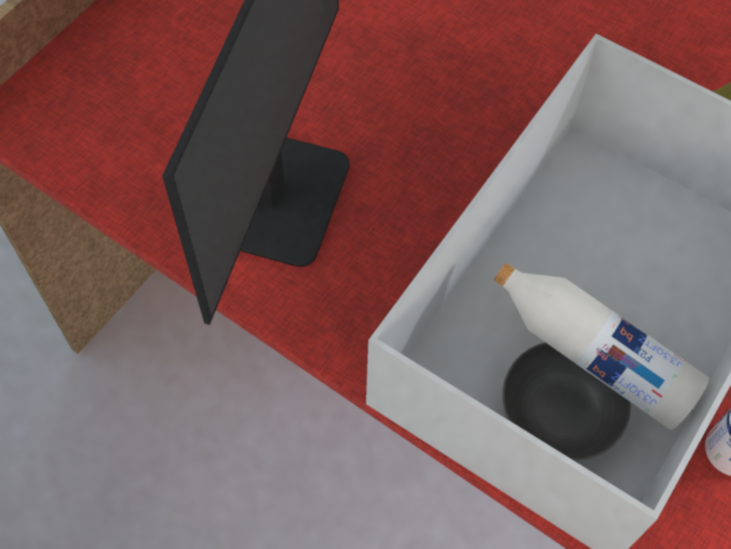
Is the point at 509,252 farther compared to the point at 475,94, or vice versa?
the point at 475,94

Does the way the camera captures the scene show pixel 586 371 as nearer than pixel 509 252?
Yes

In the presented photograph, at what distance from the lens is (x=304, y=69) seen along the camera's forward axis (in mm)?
1554

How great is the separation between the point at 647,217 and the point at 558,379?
1.059 feet

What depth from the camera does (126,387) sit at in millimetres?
2474

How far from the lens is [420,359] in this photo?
60.20 inches

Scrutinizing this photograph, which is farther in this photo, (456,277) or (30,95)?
(30,95)

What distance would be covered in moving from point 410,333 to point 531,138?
329 mm

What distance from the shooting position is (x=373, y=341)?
130.4 centimetres

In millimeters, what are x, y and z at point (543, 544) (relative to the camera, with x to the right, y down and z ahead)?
(393, 595, 2313)

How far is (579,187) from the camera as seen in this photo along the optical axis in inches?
65.86

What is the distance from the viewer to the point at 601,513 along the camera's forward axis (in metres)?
1.288

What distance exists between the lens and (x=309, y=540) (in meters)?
2.310

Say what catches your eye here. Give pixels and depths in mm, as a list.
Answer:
- monitor (249,148): 1372 mm
- bowl (563,404): 1495 mm

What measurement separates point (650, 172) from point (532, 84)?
252mm

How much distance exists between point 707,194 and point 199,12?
0.915 metres

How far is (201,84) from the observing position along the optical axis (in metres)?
1.764

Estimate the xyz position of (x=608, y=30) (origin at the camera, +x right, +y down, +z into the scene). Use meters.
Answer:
(0.426, -0.427, 1.832)
